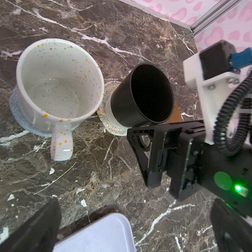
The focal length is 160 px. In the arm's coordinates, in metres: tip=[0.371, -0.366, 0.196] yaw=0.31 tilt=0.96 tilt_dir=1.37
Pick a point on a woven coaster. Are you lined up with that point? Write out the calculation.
Woven coaster: pixel (107, 122)
Where the gripper would land if it went straight down: (61, 189)
Offset right in the picture ≈ 0.065 m
Offset up in the picture ≈ 0.107 m
Picture right, in the arm's axes = (cos(yaw), sin(yaw)) = (cos(0.31), sin(0.31)) = (0.952, 0.305)
Picture up, in the arm's axes = (-sin(yaw), cos(yaw)) = (-0.305, 0.952)
Move = offset right × picture right + offset up × picture up = 0.065 × (0.952, 0.305) + 0.107 × (-0.305, 0.952) = (0.029, 0.122) m
Goal = tip + move = (0.371, -0.366) + (0.029, 0.122) = (0.400, -0.244) m
Distance to move = √(0.029² + 0.122²) = 0.125 m
Lined up (within 0.02 m)? 0.125 ≥ 0.02, so no
